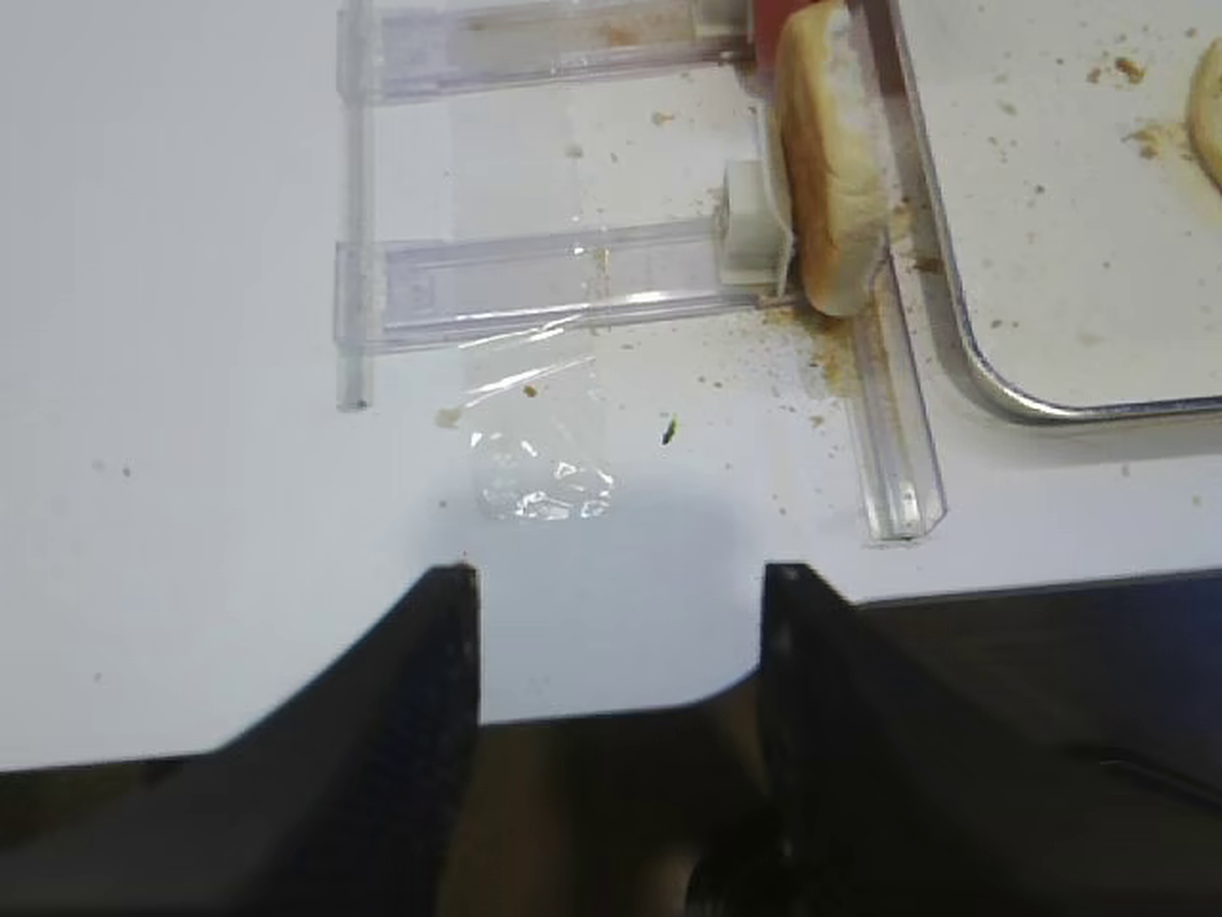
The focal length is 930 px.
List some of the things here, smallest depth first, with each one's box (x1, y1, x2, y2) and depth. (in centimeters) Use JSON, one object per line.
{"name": "bread slice", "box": [775, 0, 888, 317], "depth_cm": 24.2}
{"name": "clear plastic tape", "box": [454, 323, 617, 522], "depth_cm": 30.6}
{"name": "metal tray", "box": [892, 0, 1222, 422], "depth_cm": 31.5}

